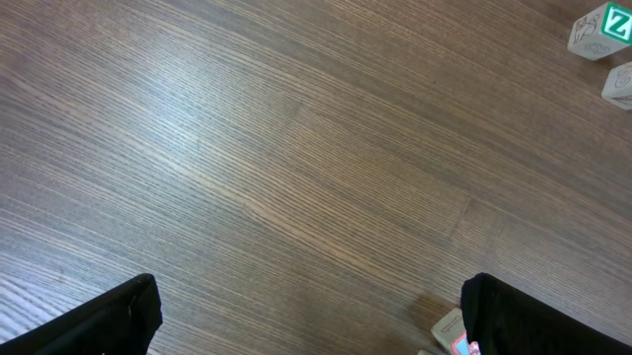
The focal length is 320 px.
**Question:** Along the line the hand is pointing, how far ahead of the fingertips does the cube @ [610, 94] lie?
Options: 22 cm | 3 cm | 5 cm | 11 cm
**Answer:** 22 cm

**Question:** Should the TCP slide left or right to align with the cube @ [610, 94]?
Options: left | right
**Answer:** right

